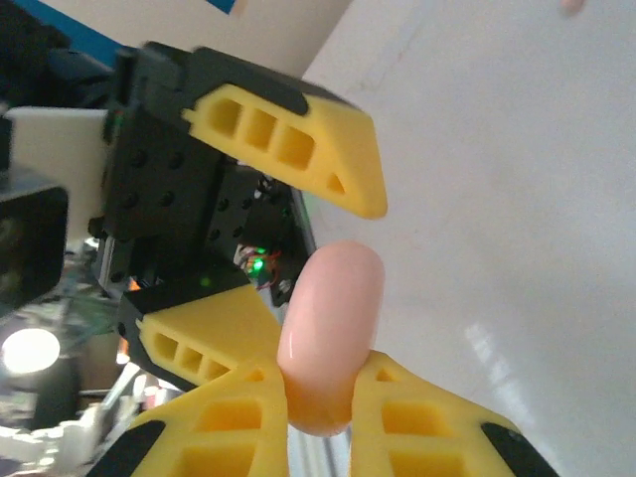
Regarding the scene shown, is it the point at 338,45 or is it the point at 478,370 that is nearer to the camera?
the point at 478,370

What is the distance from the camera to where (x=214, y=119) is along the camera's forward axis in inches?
4.69

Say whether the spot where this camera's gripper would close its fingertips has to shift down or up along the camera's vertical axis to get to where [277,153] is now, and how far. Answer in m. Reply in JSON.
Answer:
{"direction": "up", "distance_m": 0.058}

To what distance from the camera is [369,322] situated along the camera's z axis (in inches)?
3.31

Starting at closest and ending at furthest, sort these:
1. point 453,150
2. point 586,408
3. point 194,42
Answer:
1. point 586,408
2. point 453,150
3. point 194,42

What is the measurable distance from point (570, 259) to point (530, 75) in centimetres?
14.2

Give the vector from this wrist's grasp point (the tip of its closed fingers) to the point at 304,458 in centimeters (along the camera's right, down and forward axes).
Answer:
(-1.2, 16.2, 25.1)

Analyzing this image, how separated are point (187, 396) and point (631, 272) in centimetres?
22.0

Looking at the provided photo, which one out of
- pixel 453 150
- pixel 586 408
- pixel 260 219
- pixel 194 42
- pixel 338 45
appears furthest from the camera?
pixel 194 42

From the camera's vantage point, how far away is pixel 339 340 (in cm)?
7.9

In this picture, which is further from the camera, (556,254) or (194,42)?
(194,42)

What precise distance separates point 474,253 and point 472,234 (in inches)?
0.59

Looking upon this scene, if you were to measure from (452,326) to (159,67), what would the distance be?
0.233 m

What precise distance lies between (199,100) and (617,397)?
0.224 meters

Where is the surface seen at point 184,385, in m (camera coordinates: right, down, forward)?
(-0.050, 0.055, 0.146)

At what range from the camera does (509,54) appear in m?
0.297

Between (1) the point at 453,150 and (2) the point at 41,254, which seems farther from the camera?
(1) the point at 453,150

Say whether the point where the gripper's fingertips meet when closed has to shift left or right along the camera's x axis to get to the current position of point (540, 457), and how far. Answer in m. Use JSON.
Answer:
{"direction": "right", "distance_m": 0.030}

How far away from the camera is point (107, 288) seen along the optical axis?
157 mm

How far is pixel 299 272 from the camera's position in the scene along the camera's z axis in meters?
0.429

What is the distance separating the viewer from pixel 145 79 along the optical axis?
0.129m

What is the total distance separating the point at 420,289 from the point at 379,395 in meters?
0.237

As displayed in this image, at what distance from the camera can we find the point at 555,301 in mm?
218

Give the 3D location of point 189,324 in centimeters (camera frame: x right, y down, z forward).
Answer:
(-4.7, 3.2, 14.5)

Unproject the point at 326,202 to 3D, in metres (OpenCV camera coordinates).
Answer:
(0.012, -0.041, 0.447)

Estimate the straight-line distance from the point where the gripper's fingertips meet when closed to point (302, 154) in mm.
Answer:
63

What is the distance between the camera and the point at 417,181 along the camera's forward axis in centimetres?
33.6
